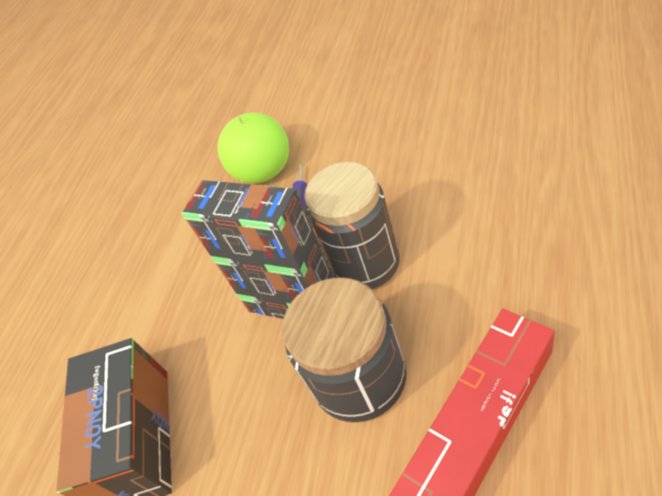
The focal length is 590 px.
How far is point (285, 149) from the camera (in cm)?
69.1
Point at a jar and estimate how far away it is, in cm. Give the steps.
Location: (352, 223)
Edges: (317, 236), (389, 217)
Size in pixels = sqrt((389 - 317)^2 + (236 - 217)^2) = 74 px
Actual size ≈ 6.7 cm
Depth = focal length * actual size / size in pixels = 590 * 6.7 / 74 = 53.4 cm
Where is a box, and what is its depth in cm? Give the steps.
Location: (115, 424)
Edges: (63, 416), (168, 416)
Size in pixels = 168 - 63 = 105 px
Actual size ≈ 9.1 cm
Depth = focal length * actual size / size in pixels = 590 * 9.1 / 105 = 51.1 cm
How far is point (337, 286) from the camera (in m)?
0.47
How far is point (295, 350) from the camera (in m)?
0.45
